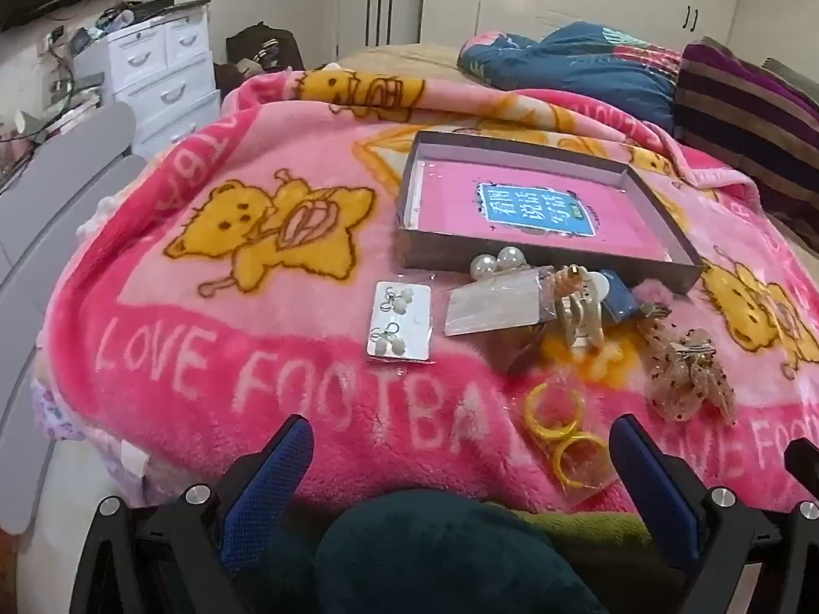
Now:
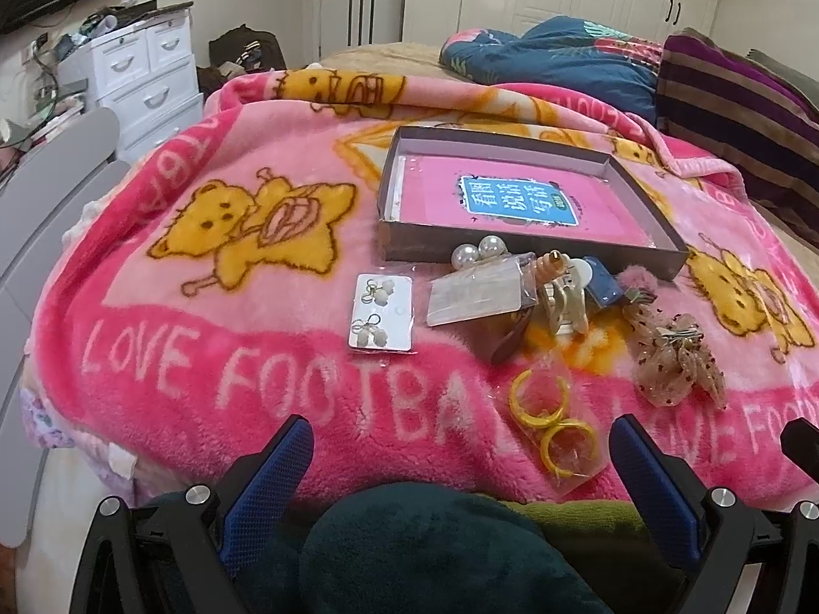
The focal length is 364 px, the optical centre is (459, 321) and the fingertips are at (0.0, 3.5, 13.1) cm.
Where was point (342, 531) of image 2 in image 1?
[356, 536]
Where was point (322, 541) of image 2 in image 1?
[336, 546]
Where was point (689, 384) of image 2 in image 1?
[700, 400]
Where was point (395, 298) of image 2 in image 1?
[413, 307]
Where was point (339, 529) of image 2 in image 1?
[353, 534]
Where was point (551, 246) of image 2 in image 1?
[569, 259]
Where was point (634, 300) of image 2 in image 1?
[649, 315]
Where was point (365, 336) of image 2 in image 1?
[383, 344]
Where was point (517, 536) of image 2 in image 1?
[528, 546]
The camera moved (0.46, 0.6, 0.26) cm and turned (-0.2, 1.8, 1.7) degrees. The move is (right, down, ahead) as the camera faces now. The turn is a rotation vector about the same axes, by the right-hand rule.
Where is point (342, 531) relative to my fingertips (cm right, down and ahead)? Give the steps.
In image 1: (356, 536)
Lens distortion: too large to triangulate
Estimated depth ≈ 15.0 cm
Right of the camera ≈ -5.7 cm
Down from the camera ≈ 10.3 cm
From the fingertips = (right, down, depth) - fingertips = (-5.7, 10.3, 15.0) - (0.0, 3.5, 13.1) = (-5.7, 6.8, 1.9) cm
Between the fingers? no
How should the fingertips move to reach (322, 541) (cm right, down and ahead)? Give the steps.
In image 1: (336, 546)
Lens distortion: too large to triangulate
Estimated depth ≈ 14.6 cm
Right of the camera ≈ -6.7 cm
Down from the camera ≈ 10.9 cm
From the fingertips = (right, down, depth) - fingertips = (-6.7, 10.9, 14.6) - (0.0, 3.5, 13.1) = (-6.7, 7.4, 1.5) cm
Between the fingers? no
